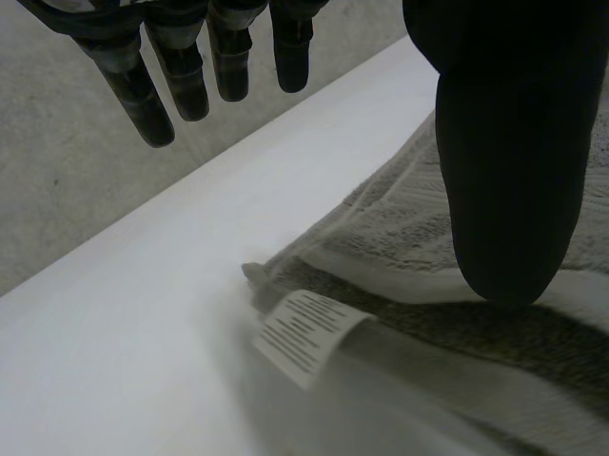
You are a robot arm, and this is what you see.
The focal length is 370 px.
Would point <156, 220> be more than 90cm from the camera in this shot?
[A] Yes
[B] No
B
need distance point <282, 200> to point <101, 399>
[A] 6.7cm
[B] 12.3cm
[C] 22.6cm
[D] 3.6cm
C
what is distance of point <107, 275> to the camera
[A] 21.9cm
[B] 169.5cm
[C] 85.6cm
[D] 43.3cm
D
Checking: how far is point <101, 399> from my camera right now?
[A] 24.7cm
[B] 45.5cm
A
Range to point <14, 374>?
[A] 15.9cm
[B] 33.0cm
B
